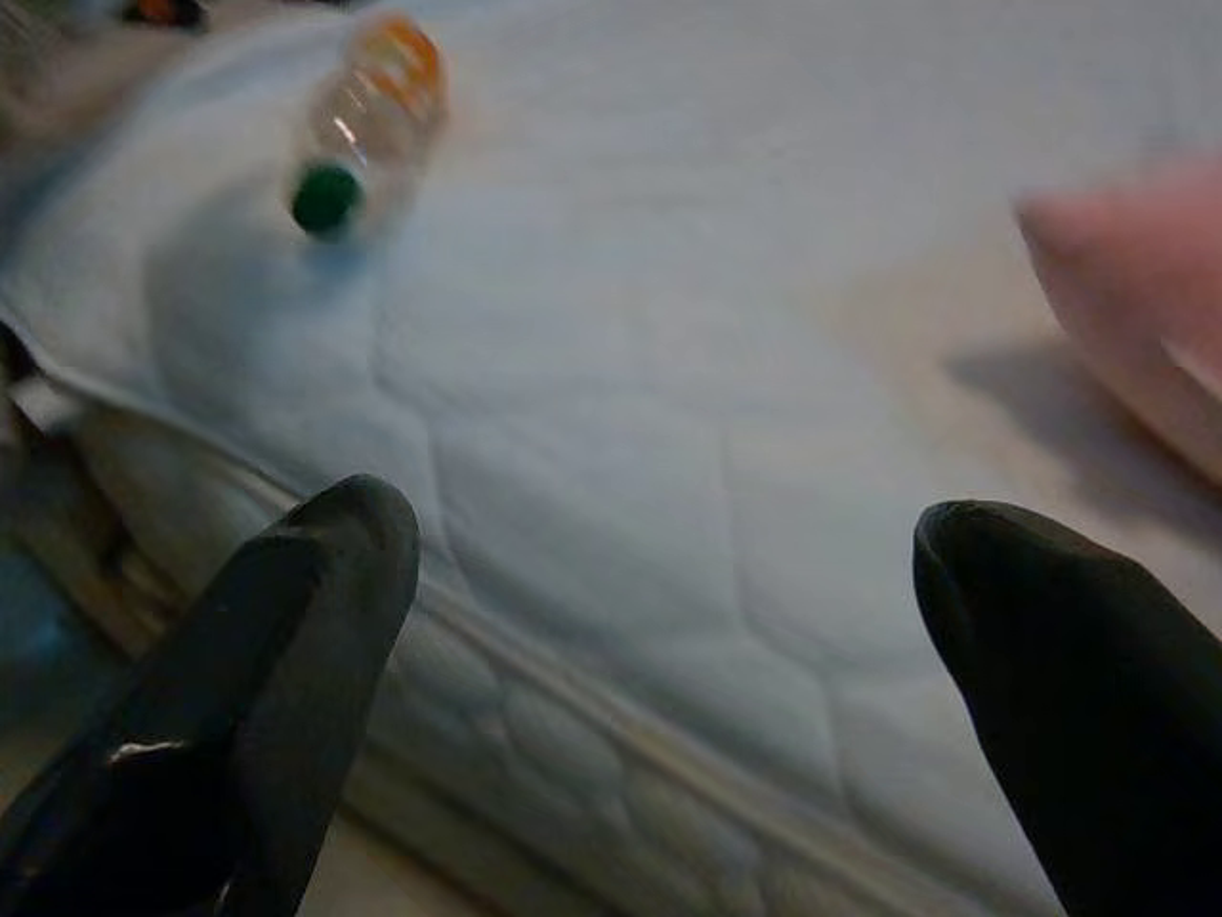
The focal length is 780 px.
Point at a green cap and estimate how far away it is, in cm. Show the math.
Position in the image: (327, 193)
Endpoints: (304, 228), (344, 168)
Size in the image = √((344 − 304)² + (228 − 168)²) = 72 px
Real size ≈ 3.5 cm
Depth = focal length × real size / size in the image = 780 × 3.5 / 72 = 37.9 cm
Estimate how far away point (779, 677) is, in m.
0.30
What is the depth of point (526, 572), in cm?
33.5
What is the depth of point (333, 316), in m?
0.37
